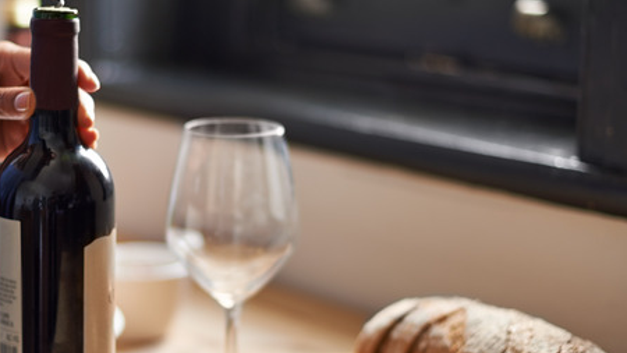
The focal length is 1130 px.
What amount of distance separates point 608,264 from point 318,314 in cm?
37

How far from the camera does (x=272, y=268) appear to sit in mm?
988

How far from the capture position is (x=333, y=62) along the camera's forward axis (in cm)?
171

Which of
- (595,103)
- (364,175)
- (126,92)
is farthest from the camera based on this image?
(126,92)

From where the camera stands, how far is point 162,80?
1.73 meters

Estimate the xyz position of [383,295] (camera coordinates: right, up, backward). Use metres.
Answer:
(0.09, -0.14, -1.39)

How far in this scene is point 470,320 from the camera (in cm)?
102

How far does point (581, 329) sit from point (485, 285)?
0.43 feet

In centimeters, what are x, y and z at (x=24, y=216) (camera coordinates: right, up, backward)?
(-21, -3, -82)

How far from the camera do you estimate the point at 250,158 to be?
37.8 inches

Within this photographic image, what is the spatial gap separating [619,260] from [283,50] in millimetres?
783

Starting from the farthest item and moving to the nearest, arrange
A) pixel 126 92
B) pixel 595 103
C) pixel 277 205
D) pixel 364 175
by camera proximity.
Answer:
pixel 126 92 > pixel 364 175 > pixel 595 103 > pixel 277 205

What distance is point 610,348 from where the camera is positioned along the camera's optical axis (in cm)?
116

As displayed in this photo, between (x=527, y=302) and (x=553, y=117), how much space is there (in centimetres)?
31

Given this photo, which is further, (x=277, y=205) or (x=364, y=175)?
(x=364, y=175)

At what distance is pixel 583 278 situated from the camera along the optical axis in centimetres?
118

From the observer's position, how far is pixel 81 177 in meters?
0.83

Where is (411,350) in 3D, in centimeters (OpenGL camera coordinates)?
(9, -16, -105)

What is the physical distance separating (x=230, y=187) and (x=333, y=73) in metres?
0.78

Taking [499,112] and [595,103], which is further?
[499,112]

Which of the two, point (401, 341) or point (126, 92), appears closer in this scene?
point (401, 341)

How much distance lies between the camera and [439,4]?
159 centimetres

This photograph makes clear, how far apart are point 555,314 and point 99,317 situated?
554 mm
